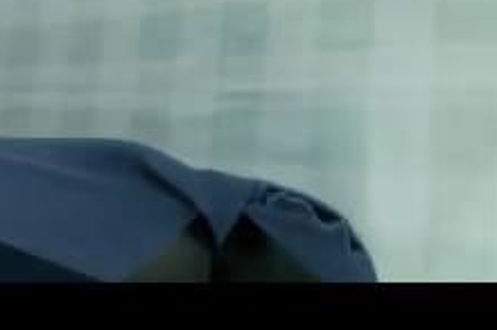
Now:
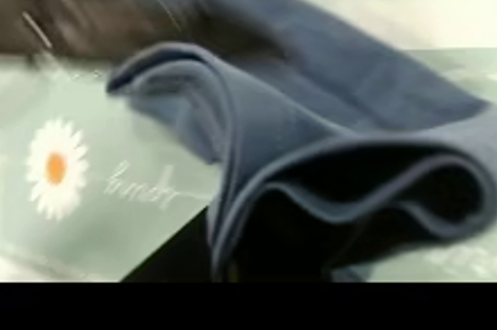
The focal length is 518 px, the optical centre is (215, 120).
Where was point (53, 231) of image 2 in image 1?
out of view
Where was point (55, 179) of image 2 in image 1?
out of view
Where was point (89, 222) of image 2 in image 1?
out of view
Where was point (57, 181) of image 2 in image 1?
out of view
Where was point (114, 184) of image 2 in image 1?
out of view
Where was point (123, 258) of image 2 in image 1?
out of view
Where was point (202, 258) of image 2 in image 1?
on the gripper
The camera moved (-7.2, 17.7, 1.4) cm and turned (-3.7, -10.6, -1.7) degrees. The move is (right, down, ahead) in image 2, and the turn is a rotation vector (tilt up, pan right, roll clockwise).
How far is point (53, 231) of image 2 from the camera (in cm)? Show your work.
Same point in image 1: out of view, so can't triangulate
Depth ≈ 63.9 cm
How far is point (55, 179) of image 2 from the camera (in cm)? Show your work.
Same point in image 1: out of view, so can't triangulate
Depth ≈ 64.3 cm
